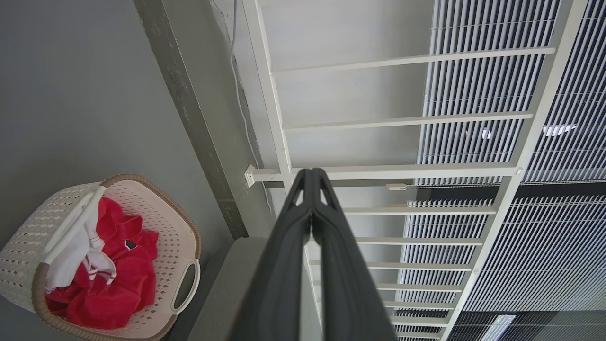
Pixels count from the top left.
[request] I'm trying to tell which is farther from the camera, the spot at pixel (x=384, y=240) or the spot at pixel (x=526, y=325).
[reply] the spot at pixel (x=526, y=325)
[request] Guess how far the spot at pixel (x=142, y=130) is from the lens. Give it in m.
[reply] 0.546 m
[request] Depth comparison between the spot at pixel (x=191, y=263) and the spot at pixel (x=284, y=167): which is farther?
[reply] the spot at pixel (x=284, y=167)
[request] camera to the spot at pixel (x=160, y=251) distance pls
Give it in m.
[reply] 0.519 m
[request] What distance is the spot at pixel (x=126, y=111) from the camera at in m?
[reply] 0.505 m
